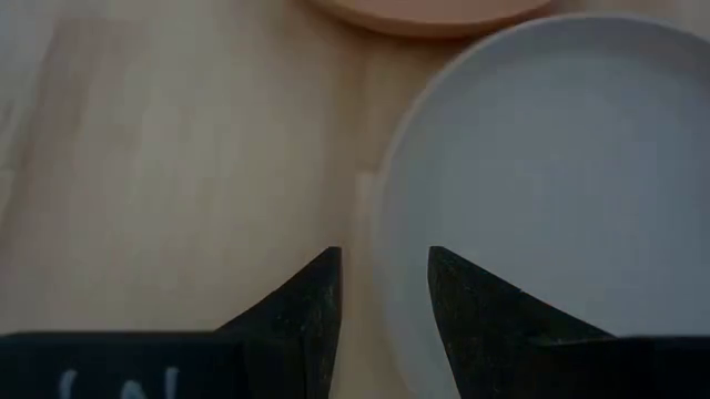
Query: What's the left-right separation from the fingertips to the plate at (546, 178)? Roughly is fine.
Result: 7 cm right.
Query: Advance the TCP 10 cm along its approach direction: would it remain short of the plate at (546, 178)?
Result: No.
